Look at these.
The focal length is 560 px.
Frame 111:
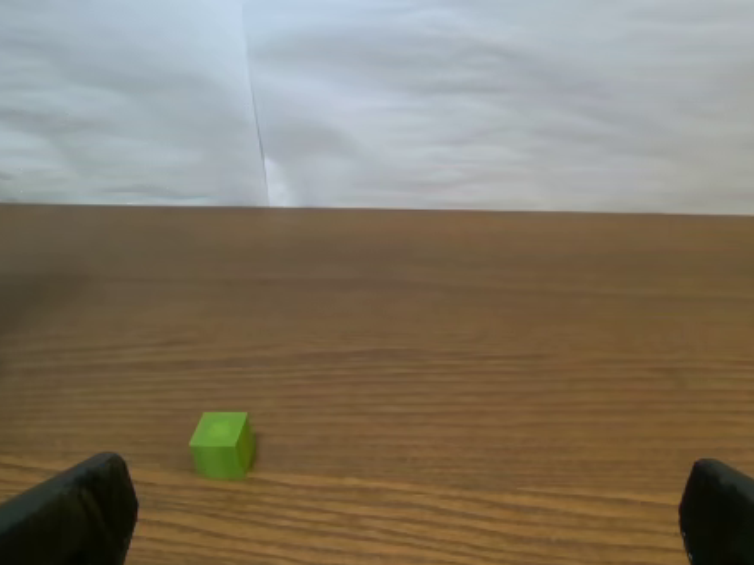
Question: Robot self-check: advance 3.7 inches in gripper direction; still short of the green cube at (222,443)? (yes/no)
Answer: yes

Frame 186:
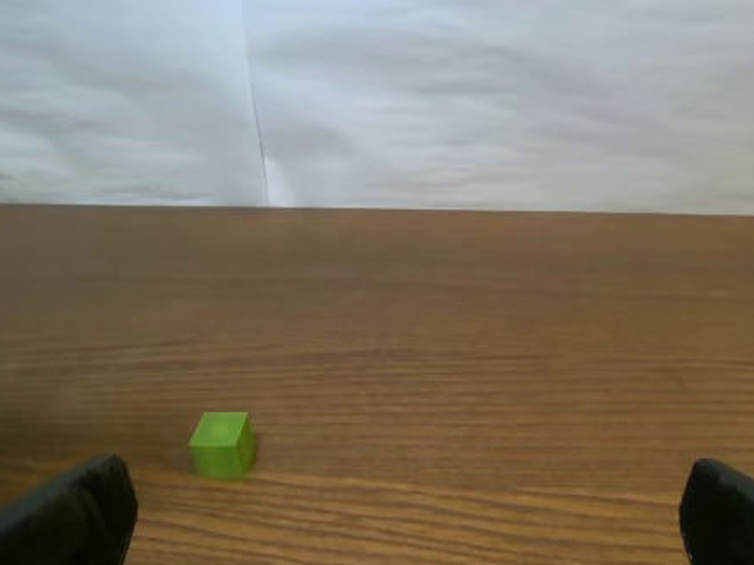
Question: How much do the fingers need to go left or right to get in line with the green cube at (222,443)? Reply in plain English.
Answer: Around 4.0 inches left.

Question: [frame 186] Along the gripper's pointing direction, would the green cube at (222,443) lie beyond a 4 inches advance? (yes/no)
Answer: yes

